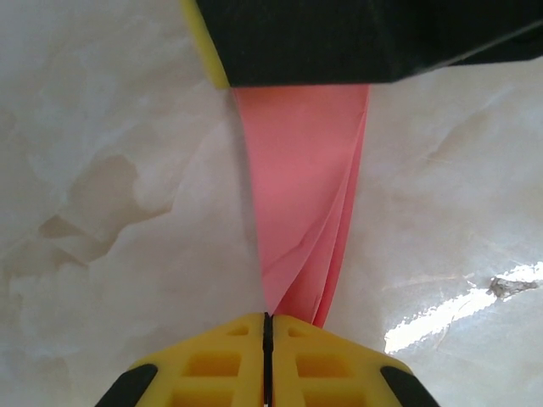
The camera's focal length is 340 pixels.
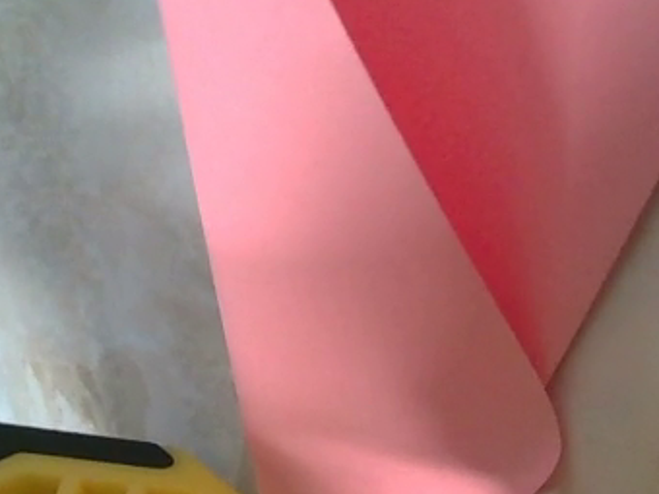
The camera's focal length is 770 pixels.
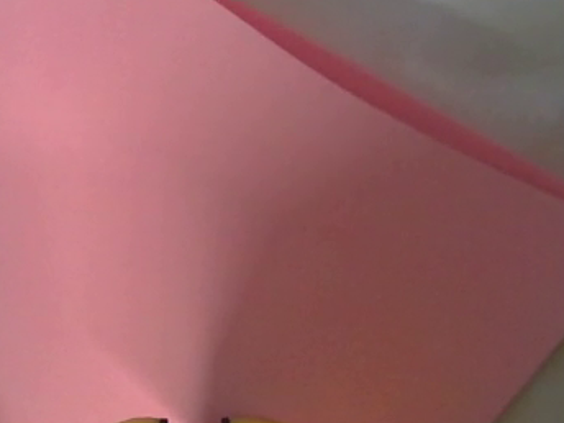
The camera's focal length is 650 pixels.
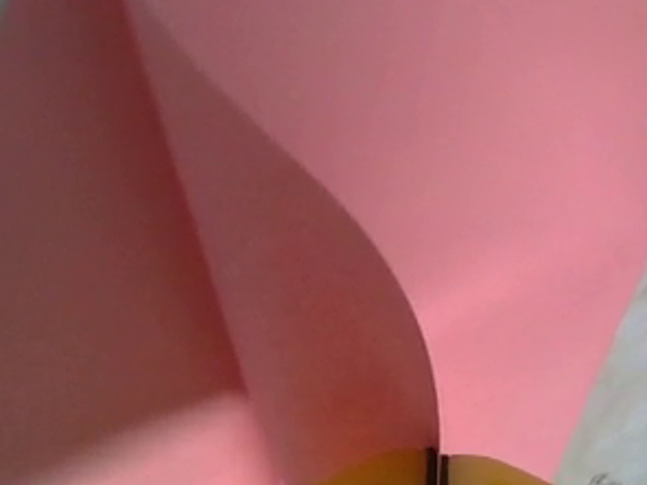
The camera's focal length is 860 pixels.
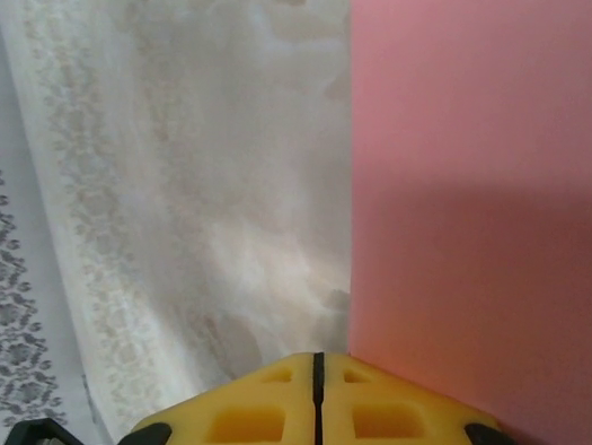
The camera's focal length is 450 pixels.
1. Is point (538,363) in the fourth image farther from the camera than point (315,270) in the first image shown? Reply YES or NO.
YES
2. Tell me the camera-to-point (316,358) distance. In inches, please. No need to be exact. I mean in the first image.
3
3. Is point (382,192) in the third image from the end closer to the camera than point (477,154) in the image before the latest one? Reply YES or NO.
YES
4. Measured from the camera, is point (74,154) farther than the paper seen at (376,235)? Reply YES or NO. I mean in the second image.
YES
